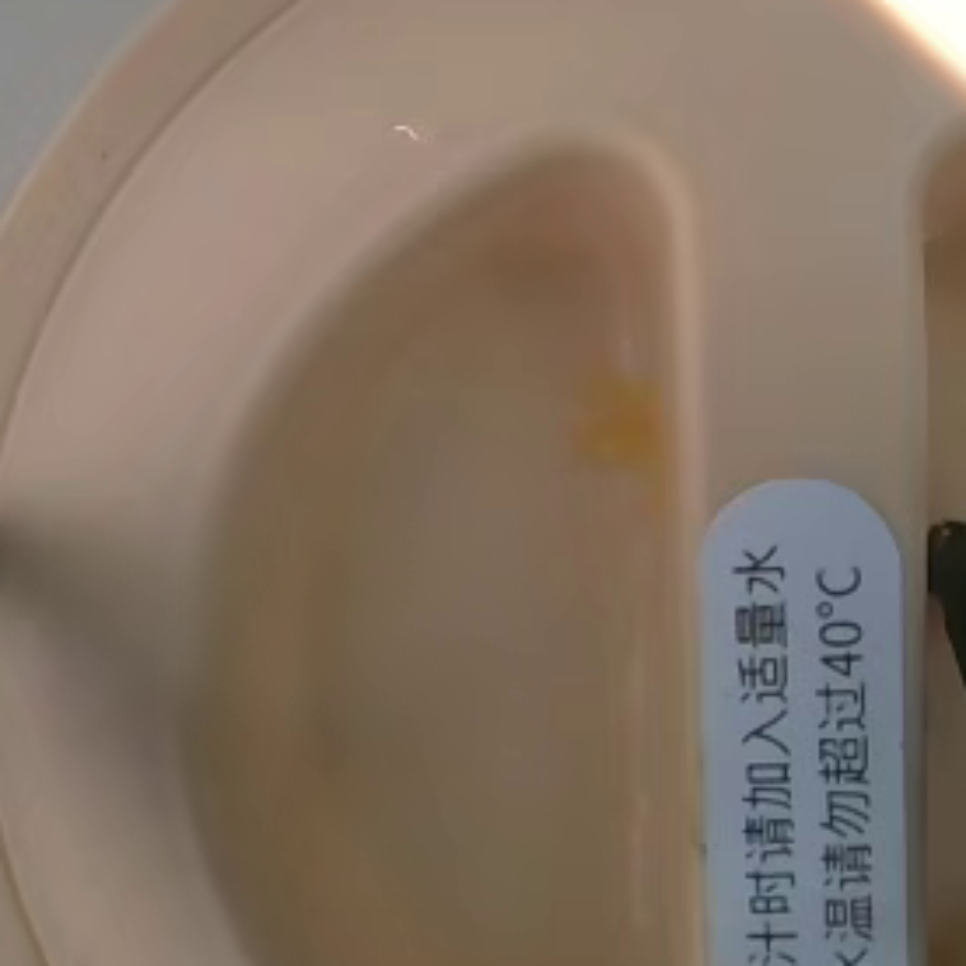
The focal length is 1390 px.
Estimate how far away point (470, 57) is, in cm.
9.4
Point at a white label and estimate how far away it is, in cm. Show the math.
Position in the image: (803, 565)
Endpoints: (706, 782), (902, 778)
Apparent size = √((902 − 706)² + (782 − 778)²) = 196 px
Actual size ≈ 1.2 cm
Depth = focal length × actual size / apparent size = 1390 × 1.2 / 196 = 8.5 cm
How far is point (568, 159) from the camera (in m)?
0.09
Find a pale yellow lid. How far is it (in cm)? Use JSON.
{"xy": [911, 110], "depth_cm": 9.1}
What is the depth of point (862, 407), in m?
0.09
